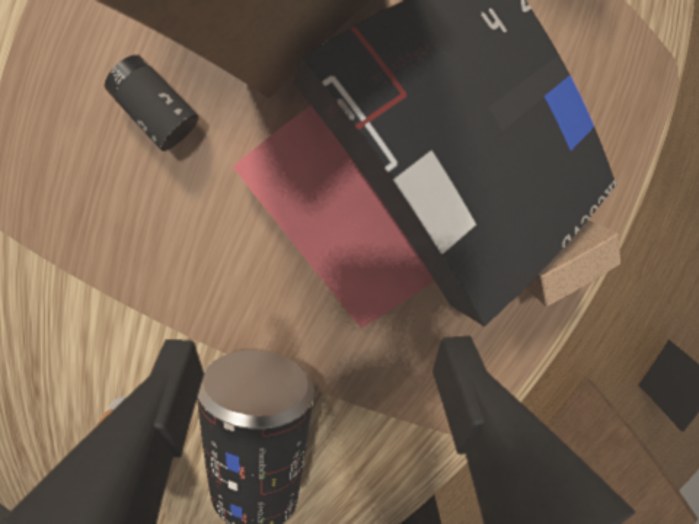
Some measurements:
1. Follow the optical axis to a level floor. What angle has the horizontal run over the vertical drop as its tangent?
Approx. 20°
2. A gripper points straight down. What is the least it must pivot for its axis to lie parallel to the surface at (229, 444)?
Approx. 75°
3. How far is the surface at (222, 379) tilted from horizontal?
Approx. 90°
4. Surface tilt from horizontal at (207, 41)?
Approx. 90°
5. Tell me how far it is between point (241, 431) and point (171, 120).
Approx. 15 centimetres
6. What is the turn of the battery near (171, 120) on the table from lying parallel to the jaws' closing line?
Approx. 48°
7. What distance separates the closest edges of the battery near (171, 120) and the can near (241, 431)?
Approx. 12 centimetres
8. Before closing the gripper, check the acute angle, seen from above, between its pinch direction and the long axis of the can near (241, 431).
Approx. 83°
